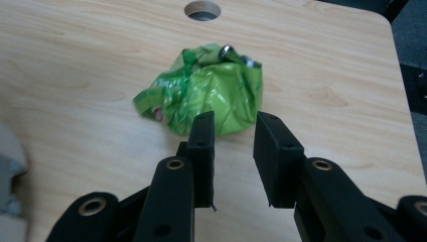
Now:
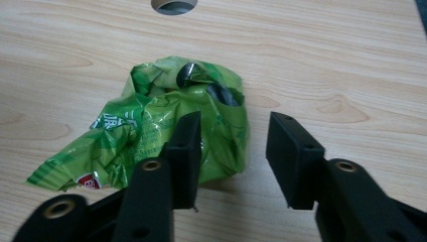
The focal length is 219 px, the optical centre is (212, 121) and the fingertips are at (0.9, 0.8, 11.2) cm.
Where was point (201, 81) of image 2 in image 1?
[233, 58]
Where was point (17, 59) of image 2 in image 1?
[82, 44]
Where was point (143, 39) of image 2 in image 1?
[178, 37]
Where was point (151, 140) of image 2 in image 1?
[193, 98]
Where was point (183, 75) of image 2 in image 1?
[222, 53]
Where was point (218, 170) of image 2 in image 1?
[236, 124]
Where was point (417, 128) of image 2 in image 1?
[382, 114]
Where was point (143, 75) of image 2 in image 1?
[191, 54]
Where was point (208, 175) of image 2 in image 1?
[229, 129]
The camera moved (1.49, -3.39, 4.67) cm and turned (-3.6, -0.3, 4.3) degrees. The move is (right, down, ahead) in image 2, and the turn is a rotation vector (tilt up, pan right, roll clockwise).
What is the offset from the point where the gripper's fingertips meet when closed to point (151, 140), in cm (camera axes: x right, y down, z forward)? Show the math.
Match in image 1: (193, 98)
Lens distortion: small
With the camera's turn undone = (193, 98) rotated by (3.6, 0.3, -4.3) degrees = (192, 85)
Parallax in y = 85 - 140 = -55 px
Pixels from centre = 85 - 121 = -36 px
Depth = (focal length · move down - pixels from centre · move ahead) / parallax = (219 · (-3.39) - (-36) · 4.67) / (-55) = (-742.41 - (-168.12)) / (-55) = -574.29 / (-55) = 10.4 cm
Right of the camera = (x - centre x) · depth / focal length = (151 - 212) · 10.4 / 219 = -2.9 cm
Down from the camera = (y - centre y) · depth / focal length = (140 - 121) · 10.4 / 219 = 0.9 cm
From the fingertips = (right, down, depth) - fingertips = (-2.9, 0.9, 10.4) - (0.9, 0.8, 11.2) = (-3.8, 0.1, -0.8) cm
Between the fingers? maybe
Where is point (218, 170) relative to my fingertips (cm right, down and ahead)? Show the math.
Match in image 1: (236, 124)
Lens distortion: small
With the camera's turn undone = (236, 124) rotated by (3.6, 0.3, -4.3) degrees = (237, 108)
Parallax in y = 108 - 170 = -62 px
Pixels from centre = 108 - 121 = -13 px
Depth = (focal length · move down - pixels from centre · move ahead) / parallax = (219 · (-3.39) - (-13) · 4.67) / (-62) = (-742.41 - (-60.71)) / (-62) = -681.7 / (-62) = 11.0 cm
Right of the camera = (x - centre x) · depth / focal length = (218 - 212) · 11.0 / 219 = 0.3 cm
Down from the camera = (y - centre y) · depth / focal length = (170 - 121) · 11.0 / 219 = 2.5 cm
From the fingertips = (right, down, depth) - fingertips = (0.3, 2.5, 11.0) - (0.9, 0.8, 11.2) = (-0.6, 1.7, -0.2) cm
Between the fingers? maybe
